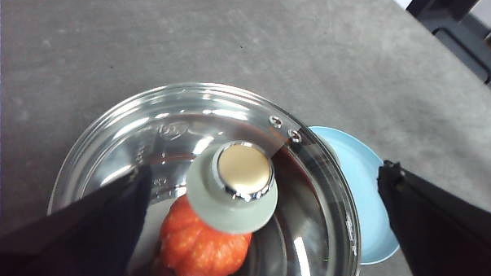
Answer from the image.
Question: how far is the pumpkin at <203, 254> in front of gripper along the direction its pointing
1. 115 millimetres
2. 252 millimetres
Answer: 1

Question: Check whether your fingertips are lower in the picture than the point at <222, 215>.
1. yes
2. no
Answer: 2

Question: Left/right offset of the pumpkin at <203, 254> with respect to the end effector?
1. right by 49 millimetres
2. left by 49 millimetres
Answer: 2

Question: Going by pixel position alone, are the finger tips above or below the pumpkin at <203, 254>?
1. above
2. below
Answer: 1

